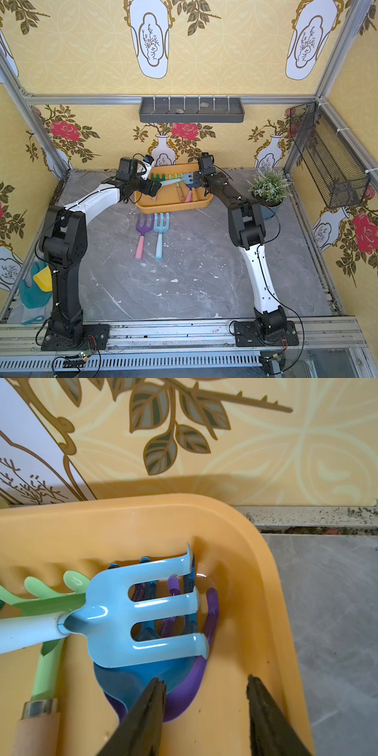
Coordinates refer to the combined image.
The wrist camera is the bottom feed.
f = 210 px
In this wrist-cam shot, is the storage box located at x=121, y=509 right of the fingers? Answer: no
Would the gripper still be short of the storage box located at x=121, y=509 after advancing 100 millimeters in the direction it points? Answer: no
